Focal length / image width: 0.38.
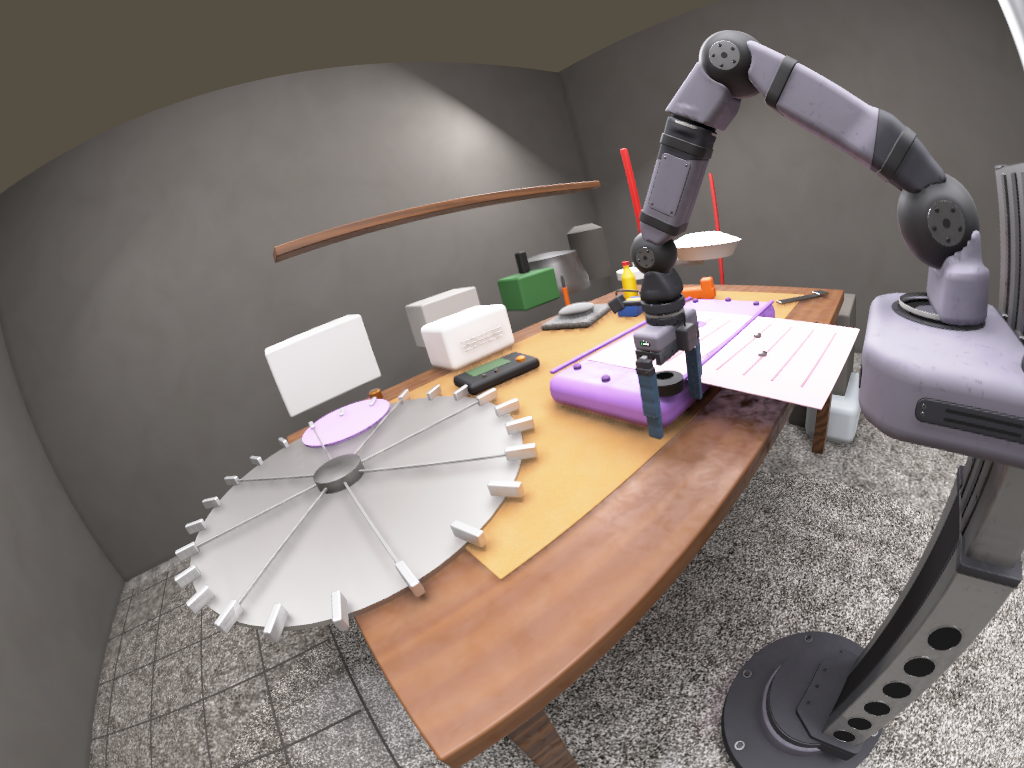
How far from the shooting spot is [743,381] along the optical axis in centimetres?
62.4

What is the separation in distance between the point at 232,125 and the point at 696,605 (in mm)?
3401

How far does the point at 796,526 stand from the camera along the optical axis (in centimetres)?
114.5

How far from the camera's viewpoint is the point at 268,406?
216.7 centimetres

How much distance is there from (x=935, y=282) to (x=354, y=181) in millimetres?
2818

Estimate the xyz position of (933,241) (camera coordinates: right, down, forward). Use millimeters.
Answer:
(416, -141, 206)

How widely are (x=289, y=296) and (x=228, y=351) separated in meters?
0.522

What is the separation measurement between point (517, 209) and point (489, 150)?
1.836ft

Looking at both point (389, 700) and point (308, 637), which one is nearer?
point (389, 700)

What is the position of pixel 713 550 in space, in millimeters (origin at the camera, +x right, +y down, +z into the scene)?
(732, 604, 1209)

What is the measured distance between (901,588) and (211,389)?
11.168 ft

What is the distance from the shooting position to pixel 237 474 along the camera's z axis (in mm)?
2075

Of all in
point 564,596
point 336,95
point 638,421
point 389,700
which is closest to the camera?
point 564,596

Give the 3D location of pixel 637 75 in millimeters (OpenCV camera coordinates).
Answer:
(1072, -2635, 2510)

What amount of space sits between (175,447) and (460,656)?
2.497 metres

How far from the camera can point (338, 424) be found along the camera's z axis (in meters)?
1.100

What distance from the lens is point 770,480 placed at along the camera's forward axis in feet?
4.655

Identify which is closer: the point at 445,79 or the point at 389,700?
the point at 389,700

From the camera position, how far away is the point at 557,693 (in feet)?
1.081

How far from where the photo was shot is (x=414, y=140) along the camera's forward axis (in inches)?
95.80

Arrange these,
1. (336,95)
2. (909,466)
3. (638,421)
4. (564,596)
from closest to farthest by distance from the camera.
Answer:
(564,596), (638,421), (909,466), (336,95)

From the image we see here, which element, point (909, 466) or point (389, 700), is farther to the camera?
point (909, 466)

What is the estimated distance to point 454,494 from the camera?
0.668 metres
